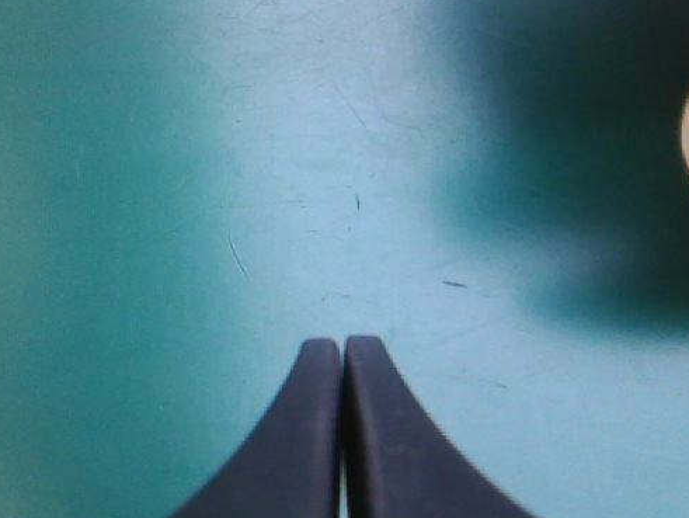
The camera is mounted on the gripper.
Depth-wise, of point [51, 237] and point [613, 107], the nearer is point [51, 237].
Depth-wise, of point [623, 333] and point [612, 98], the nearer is point [623, 333].
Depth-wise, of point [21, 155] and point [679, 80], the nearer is point [21, 155].
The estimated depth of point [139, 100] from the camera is 30.4 cm.
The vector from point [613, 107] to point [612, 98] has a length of 0.5 cm.
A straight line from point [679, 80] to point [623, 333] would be 13.9 cm long.
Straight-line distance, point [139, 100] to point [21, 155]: 5.4 cm.
